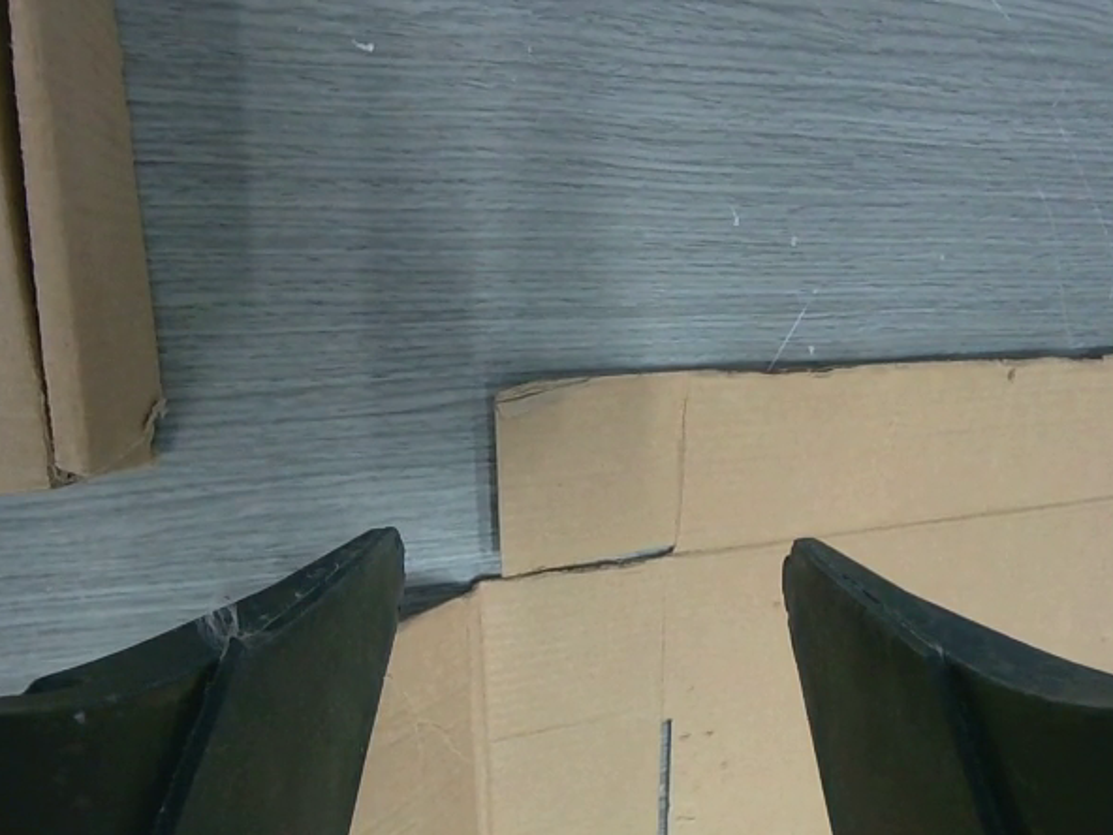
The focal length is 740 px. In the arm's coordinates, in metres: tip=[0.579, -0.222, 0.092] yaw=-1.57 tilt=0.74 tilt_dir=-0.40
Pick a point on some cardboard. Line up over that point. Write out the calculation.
Cardboard: at (76, 346)
Where the gripper would land: (508, 465)
Gap right in the picture ≈ -0.087 m
Gap up in the picture ≈ 0.040 m
Picture right, in the arm's axes = (cos(yaw), sin(yaw)) = (cos(-1.57), sin(-1.57)) = (0.001, -1.000)
Picture up, in the arm's axes = (-sin(yaw), cos(yaw)) = (1.000, 0.001)
Move = gap right × picture right + gap up × picture up = -0.087 × (0.001, -1.000) + 0.040 × (1.000, 0.001) = (0.040, 0.087) m
Target = tip + move = (0.579, -0.222) + (0.040, 0.087) = (0.619, -0.135) m
Distance to move = √(0.040² + 0.087²) = 0.096 m
Lined up before the move (within 0.02 m)? 0.096 ≥ 0.02, so no
